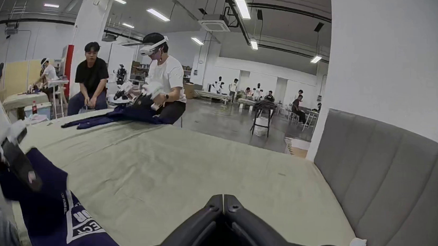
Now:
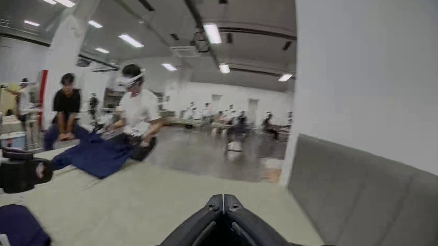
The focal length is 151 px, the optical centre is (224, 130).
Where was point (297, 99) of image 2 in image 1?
[329, 76]
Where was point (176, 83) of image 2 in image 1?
[204, 57]
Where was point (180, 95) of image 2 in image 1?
[207, 69]
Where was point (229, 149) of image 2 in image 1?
[255, 124]
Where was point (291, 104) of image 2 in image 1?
[321, 86]
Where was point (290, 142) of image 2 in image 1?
[319, 119]
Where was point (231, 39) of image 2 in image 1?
[261, 16]
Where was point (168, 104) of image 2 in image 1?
[196, 77]
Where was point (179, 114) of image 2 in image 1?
[206, 88]
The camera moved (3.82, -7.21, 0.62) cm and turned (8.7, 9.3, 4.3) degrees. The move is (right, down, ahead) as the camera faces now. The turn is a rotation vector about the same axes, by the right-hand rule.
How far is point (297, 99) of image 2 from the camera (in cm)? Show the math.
Same point in image 1: (329, 76)
Lens distortion: too large to triangulate
Estimated depth ≈ 132.6 cm
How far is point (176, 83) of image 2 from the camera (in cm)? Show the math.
Same point in image 1: (204, 57)
Lens distortion: too large to triangulate
Estimated depth ≈ 907.8 cm
